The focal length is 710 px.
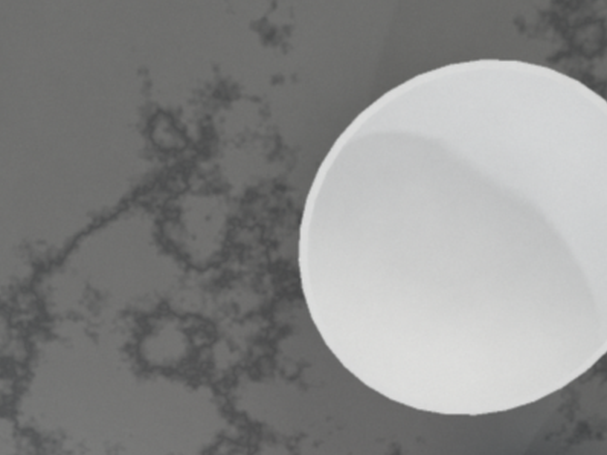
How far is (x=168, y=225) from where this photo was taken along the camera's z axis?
0.311m

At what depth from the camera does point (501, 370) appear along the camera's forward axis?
307mm

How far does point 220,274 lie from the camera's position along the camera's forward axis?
0.317 meters

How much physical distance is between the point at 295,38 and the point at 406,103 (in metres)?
0.056

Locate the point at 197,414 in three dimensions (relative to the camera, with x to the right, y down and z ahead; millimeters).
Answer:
(-51, 89, 330)

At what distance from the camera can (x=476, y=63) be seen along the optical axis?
26.3cm

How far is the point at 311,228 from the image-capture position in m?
0.282

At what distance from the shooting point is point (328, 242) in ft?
0.983

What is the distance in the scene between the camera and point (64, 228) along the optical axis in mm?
308

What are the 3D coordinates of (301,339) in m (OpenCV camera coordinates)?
(-0.001, 0.052, 0.326)

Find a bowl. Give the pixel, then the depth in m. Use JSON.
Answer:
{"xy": [479, 237], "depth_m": 0.320}

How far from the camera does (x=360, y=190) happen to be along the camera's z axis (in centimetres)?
30.6
